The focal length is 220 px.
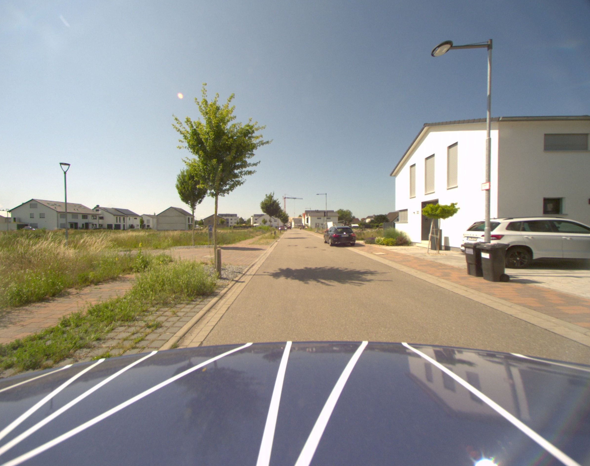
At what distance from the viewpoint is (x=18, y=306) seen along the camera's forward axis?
4016 millimetres

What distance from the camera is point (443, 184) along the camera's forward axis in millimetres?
12643

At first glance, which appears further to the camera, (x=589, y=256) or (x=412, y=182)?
(x=412, y=182)

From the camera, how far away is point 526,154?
9.30 m

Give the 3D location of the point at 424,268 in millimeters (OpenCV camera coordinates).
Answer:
(4583, 1261, 8097)

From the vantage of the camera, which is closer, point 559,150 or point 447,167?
point 559,150

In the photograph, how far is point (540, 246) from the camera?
6955 mm

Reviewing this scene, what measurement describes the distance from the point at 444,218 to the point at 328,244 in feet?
32.0

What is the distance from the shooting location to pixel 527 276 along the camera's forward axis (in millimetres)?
6697

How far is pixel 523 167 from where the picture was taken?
30.5 ft

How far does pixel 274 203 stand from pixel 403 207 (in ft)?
51.8

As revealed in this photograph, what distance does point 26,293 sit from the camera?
4.23m

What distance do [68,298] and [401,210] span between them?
18.5 metres

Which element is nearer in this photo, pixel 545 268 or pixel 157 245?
pixel 545 268

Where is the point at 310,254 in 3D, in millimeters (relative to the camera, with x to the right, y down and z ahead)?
(862, 1234, 13246)

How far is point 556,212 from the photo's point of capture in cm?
963

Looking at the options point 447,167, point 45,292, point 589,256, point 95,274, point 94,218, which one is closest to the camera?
point 45,292

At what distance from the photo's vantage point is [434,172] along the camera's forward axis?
1359cm

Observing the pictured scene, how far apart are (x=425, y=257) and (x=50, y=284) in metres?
12.9

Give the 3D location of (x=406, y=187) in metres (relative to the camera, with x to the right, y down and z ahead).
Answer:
(8.19, -3.33, 16.65)

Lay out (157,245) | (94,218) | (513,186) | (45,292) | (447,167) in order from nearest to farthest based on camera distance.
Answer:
(45,292)
(513,186)
(447,167)
(157,245)
(94,218)

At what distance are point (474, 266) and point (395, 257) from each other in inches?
188

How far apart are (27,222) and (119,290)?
91.9 m
